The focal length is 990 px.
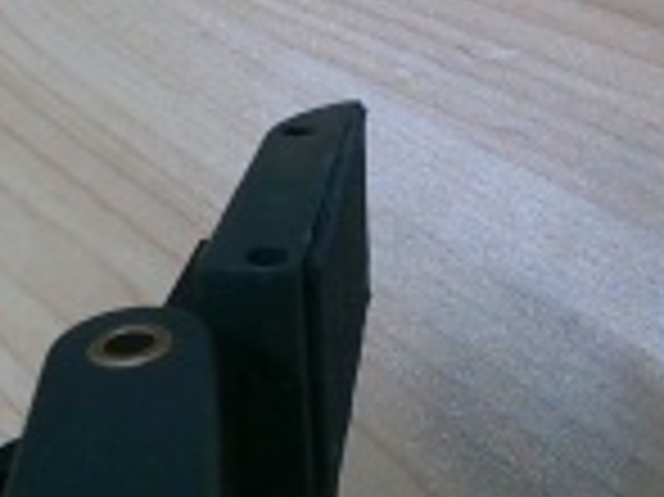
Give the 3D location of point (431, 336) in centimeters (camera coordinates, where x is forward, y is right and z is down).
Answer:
(12.5, 1.3, 1.1)

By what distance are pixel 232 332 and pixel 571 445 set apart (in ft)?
0.188

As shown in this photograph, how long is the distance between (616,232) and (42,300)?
7.6 cm

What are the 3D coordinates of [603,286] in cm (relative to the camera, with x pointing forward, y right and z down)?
(12.5, 3.5, 0.5)

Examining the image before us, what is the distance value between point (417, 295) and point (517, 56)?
0.041 m

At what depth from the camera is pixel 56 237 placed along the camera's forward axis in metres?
0.140

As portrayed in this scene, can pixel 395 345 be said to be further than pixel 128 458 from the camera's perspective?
Yes

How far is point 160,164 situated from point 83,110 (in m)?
0.016

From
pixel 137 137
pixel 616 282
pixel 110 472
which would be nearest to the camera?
pixel 110 472

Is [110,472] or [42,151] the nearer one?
[110,472]

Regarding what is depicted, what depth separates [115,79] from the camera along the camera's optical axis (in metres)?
0.151

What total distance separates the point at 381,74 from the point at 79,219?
0.155 feet

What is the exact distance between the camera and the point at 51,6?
15.9 cm

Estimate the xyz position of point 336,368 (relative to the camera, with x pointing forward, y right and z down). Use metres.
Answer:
(0.084, 0.001, 0.010)

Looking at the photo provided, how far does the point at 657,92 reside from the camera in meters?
0.137

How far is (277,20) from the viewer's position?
0.499 feet

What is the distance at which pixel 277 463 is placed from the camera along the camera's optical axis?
3.11 inches

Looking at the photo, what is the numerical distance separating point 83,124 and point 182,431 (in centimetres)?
9.3

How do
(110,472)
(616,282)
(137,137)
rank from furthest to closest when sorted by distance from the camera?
(137,137)
(616,282)
(110,472)

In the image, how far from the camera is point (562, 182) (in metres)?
0.133

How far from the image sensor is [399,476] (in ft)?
0.388

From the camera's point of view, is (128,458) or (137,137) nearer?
(128,458)

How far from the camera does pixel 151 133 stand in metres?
0.145
